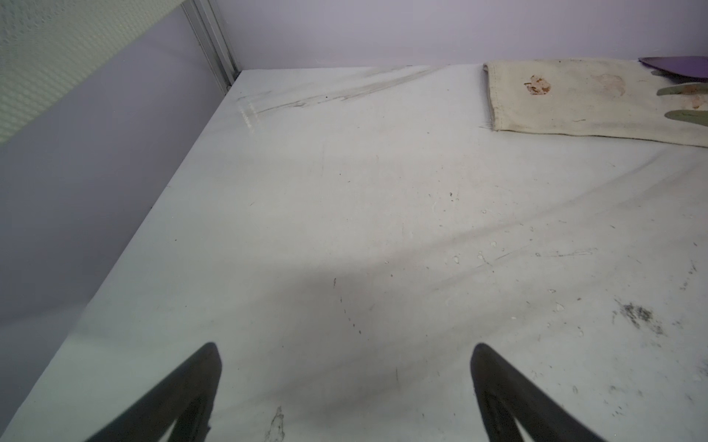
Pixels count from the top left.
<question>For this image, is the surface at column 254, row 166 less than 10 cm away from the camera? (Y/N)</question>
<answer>N</answer>
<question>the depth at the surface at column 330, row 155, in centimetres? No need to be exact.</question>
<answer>27 cm</answer>
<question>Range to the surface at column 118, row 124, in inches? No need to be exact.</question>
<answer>10 in</answer>
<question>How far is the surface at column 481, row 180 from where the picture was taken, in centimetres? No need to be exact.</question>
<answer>24 cm</answer>
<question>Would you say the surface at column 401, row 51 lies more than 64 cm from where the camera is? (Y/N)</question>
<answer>N</answer>
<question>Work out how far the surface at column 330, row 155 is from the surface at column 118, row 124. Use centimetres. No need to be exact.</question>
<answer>22 cm</answer>
